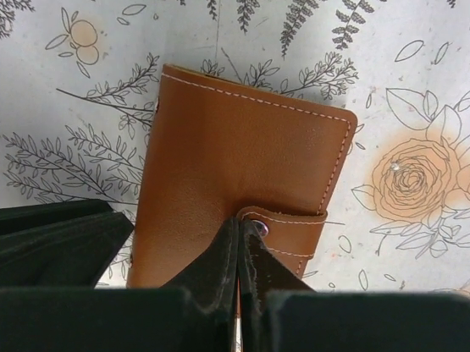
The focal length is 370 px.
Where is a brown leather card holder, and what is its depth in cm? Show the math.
Pixel: (249, 145)
Edges: (143, 174), (325, 209)
Size in pixels = sqrt((325 - 143)^2 + (209 - 174)^2) = 185 px
Actual size: about 7.7 cm
Depth = focal length * actual size / size in pixels = 370 * 7.7 / 185 = 15.4 cm
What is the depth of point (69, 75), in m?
0.146
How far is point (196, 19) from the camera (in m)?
0.140
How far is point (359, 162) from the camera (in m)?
0.163
